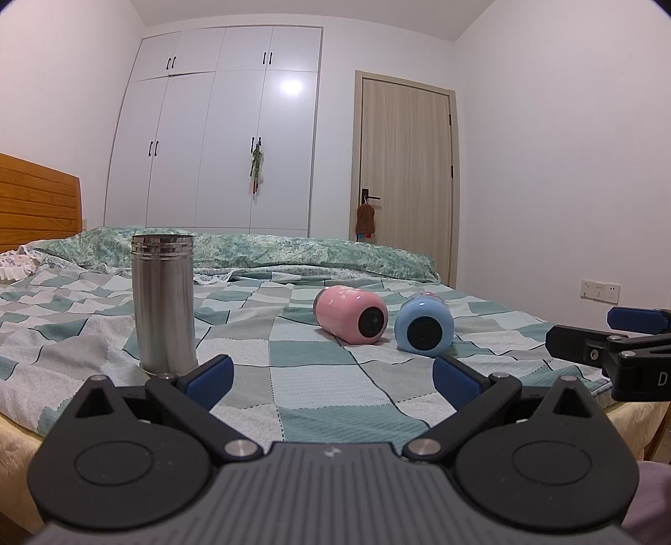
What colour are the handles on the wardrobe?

Black

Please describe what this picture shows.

A robotic gripper is positioned before a bed with a checked cover, on which a metal cylinder and two rounded containers rest, with a wardrobe and a door in the background.

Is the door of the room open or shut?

The door is shut.

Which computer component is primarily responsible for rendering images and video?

The graphics processing unit (GPU)

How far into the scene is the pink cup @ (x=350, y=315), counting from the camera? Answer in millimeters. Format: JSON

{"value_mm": 441}

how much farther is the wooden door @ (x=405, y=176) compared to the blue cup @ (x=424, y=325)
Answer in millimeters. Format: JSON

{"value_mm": 1972}

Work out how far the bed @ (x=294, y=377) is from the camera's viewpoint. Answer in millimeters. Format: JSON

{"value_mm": 315}

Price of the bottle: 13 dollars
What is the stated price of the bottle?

13 dollars

